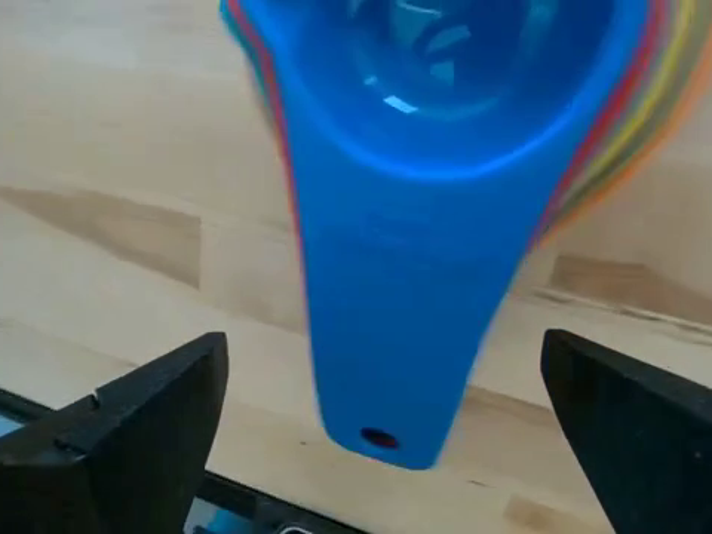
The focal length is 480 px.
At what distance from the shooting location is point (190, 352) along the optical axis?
9.2 cm

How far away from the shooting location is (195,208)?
18.2 centimetres

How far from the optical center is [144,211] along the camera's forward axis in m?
0.19

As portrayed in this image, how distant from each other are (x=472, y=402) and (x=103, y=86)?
18.0cm

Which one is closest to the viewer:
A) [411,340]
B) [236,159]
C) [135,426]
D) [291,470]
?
[135,426]

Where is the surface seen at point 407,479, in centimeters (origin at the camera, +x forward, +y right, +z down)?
(20.1, 2.1, 8.9)

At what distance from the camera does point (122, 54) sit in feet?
0.55

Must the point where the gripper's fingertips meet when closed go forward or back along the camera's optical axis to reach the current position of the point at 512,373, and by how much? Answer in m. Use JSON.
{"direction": "forward", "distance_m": 0.059}

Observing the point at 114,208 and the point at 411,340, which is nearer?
the point at 411,340

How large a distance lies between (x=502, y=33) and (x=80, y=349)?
236mm

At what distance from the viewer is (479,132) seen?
7.9 cm

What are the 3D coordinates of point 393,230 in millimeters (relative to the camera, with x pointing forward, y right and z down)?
(84, 7, -6)

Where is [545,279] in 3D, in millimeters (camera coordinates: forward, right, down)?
(153, 60, 4)

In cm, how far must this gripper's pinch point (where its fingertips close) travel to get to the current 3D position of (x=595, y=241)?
7.7

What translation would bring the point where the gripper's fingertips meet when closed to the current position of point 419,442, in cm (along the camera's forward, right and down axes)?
(0.2, 0.7, 2.2)

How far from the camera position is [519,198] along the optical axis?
7.6cm

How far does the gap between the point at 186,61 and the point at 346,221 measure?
0.11 metres

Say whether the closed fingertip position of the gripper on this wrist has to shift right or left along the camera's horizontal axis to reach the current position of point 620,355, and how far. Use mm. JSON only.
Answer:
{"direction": "right", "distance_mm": 42}

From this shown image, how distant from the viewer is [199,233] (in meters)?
0.19

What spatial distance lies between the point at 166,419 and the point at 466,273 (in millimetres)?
55

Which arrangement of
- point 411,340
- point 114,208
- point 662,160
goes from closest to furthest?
1. point 411,340
2. point 662,160
3. point 114,208

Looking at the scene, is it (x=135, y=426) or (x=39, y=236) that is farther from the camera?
(x=39, y=236)

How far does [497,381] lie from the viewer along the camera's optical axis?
171 millimetres

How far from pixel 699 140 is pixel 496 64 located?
3.29 inches

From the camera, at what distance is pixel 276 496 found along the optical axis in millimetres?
229

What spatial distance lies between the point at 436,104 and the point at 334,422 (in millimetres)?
75
